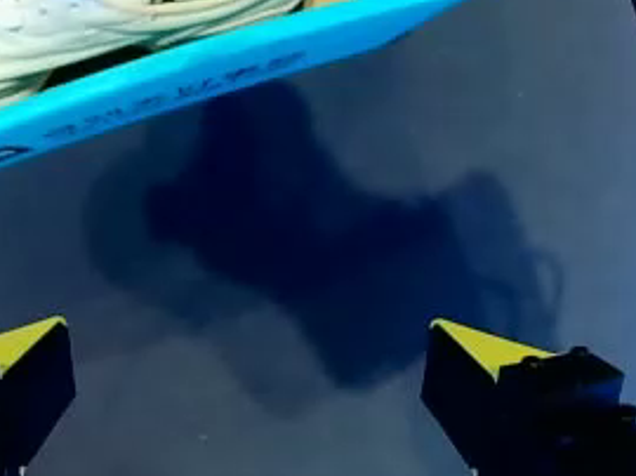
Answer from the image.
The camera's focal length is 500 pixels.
**what depth is pixel (x=326, y=232) at**
342 millimeters

**What is the distance between the camera and pixel (x=290, y=293)?**
342 millimeters

**Between pixel (x=338, y=88) and pixel (x=568, y=67), which is nearer the lens?**
pixel (x=338, y=88)

**What distance separates pixel (x=191, y=366) from the camera?**
332 millimeters

